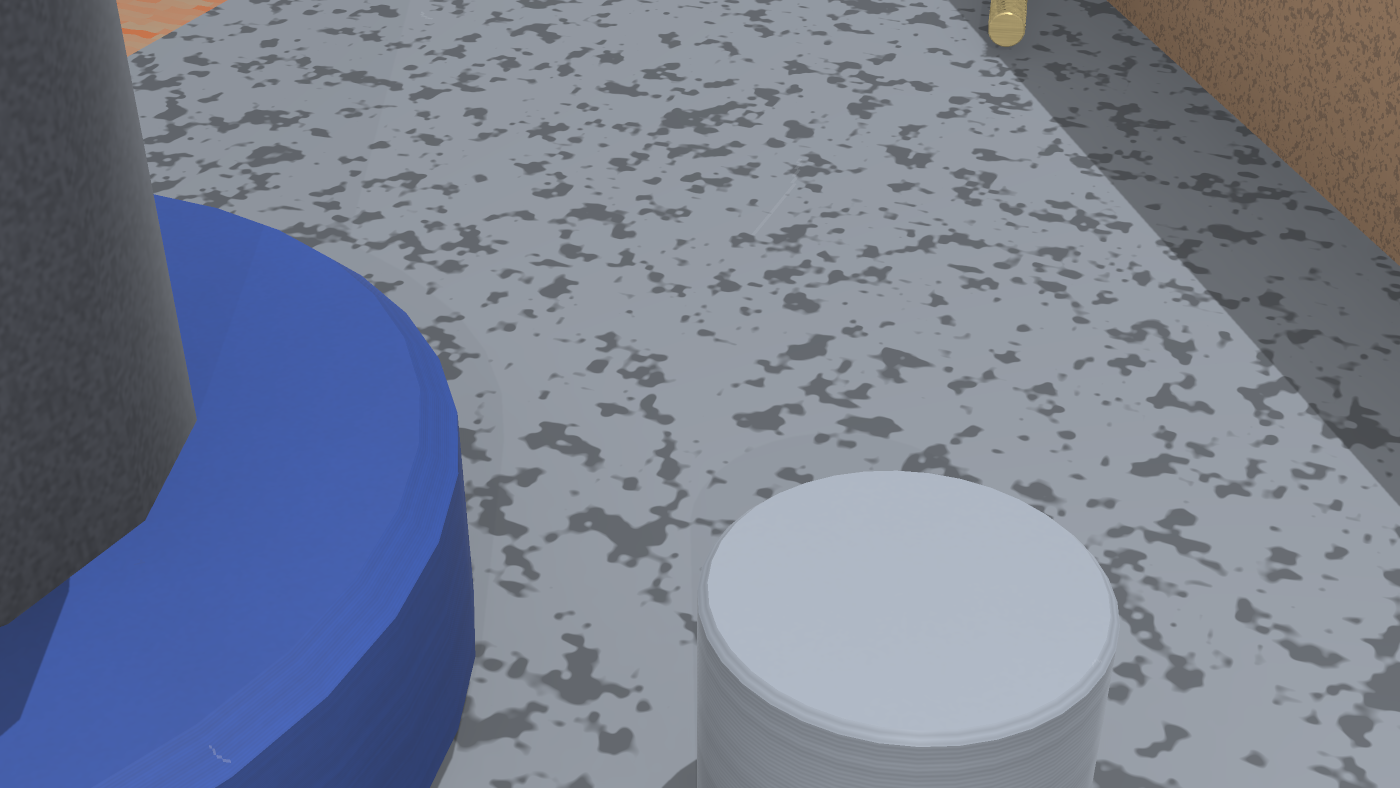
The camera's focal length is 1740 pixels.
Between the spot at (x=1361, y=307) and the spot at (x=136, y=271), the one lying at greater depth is the spot at (x=1361, y=307).
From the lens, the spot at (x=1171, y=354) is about twenty-seven centimetres away.
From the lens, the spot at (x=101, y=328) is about seventeen centimetres away.
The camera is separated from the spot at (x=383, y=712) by seventeen centimetres.
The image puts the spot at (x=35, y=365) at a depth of sixteen centimetres.
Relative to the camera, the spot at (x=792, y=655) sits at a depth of sixteen centimetres.
